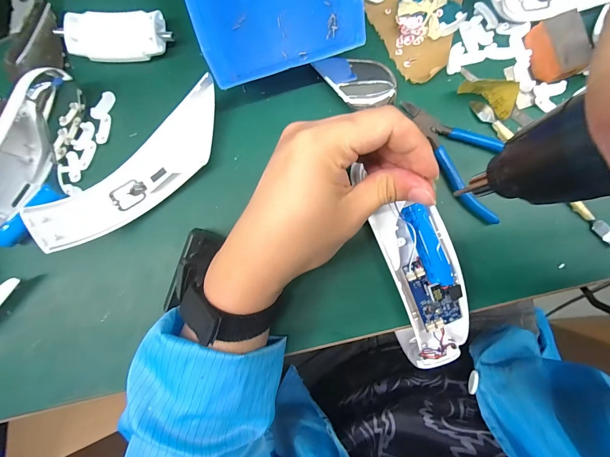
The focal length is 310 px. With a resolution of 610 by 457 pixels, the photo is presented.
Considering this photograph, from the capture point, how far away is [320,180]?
0.166 metres

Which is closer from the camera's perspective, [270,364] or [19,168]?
[270,364]

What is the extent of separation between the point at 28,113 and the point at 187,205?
5.33 inches

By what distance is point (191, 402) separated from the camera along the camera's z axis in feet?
0.651

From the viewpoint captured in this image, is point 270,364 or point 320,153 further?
point 270,364

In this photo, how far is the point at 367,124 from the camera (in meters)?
0.161

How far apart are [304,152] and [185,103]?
0.483ft

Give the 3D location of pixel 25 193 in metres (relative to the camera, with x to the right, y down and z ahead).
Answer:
(-0.254, -0.031, 0.285)

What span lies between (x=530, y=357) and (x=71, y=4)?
54.3 centimetres

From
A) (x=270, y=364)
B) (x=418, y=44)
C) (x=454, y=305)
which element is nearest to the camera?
(x=270, y=364)

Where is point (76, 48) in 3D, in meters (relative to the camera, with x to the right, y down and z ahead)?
(-0.200, -0.157, 0.275)

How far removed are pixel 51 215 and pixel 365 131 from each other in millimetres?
246

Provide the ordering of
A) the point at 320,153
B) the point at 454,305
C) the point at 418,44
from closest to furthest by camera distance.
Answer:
the point at 320,153, the point at 454,305, the point at 418,44

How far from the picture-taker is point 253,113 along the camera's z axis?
278 millimetres

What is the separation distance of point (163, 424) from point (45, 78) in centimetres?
28.3

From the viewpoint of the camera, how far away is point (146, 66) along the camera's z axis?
28.4 centimetres

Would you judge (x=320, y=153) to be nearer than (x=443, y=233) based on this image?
Yes

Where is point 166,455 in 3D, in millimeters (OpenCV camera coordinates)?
(-92, 150, 208)

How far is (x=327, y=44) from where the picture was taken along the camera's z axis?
0.278 meters

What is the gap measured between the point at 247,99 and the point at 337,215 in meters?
0.163

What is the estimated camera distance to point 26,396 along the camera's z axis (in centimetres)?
27.8

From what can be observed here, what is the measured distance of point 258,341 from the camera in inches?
8.30

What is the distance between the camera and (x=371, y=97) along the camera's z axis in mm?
268
